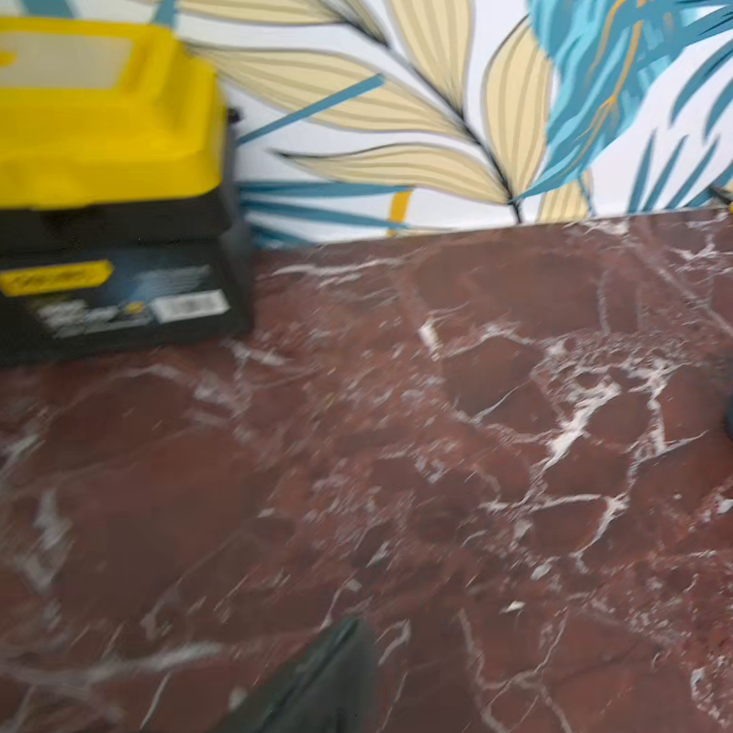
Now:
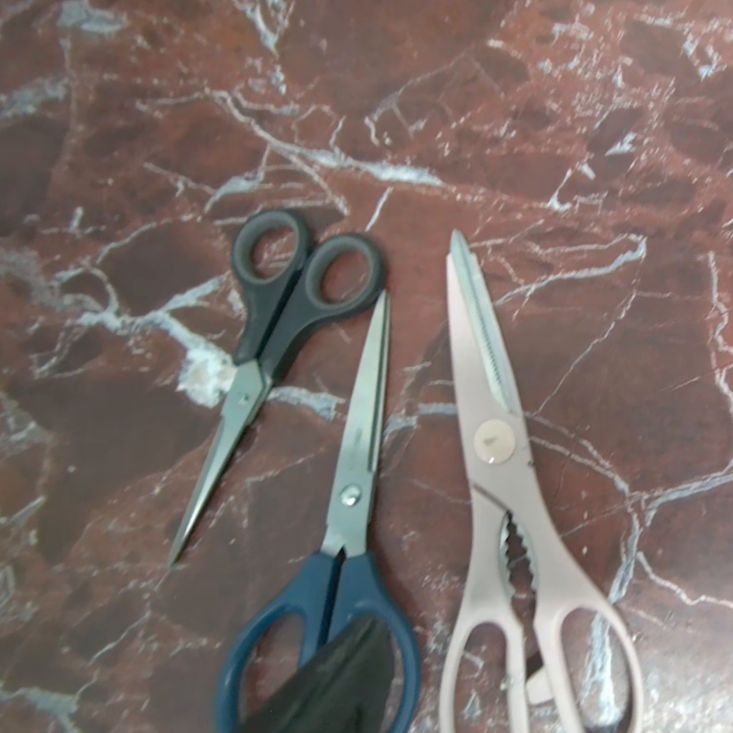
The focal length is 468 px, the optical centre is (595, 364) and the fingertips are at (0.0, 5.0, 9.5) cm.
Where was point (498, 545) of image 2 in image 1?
out of view
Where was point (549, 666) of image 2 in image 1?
out of view
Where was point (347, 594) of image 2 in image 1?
out of view
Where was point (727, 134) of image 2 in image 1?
[458, 516]
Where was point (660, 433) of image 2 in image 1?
out of view
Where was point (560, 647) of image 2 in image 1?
out of view
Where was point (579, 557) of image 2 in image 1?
out of view
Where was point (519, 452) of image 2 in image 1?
out of view
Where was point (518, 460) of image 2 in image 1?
out of view
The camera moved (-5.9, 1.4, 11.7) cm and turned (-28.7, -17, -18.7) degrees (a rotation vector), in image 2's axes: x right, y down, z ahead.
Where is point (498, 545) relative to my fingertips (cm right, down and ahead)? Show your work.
Match in image 1: out of view, so can't triangulate
Depth by eye ≈ 18.3 cm
Right of the camera ≈ -3.8 cm
Down from the camera ≈ 6.6 cm
Offset = (right, down, depth) - fingertips = (-3.8, 6.6, 18.3) - (0.0, 5.0, 9.5) = (-3.8, 1.6, 8.8) cm
If I closed now, would that point be between the fingertips? no
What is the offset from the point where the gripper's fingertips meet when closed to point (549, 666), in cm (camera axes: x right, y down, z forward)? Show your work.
Match in image 1: out of view, so can't triangulate
Depth by eye ≈ 17.2 cm
Right of the camera ≈ -1.7 cm
Down from the camera ≈ 10.4 cm
Offset = (right, down, depth) - fingertips = (-1.7, 10.4, 17.2) - (0.0, 5.0, 9.5) = (-1.7, 5.4, 7.7) cm
If I closed now, would that point be between the fingertips? no
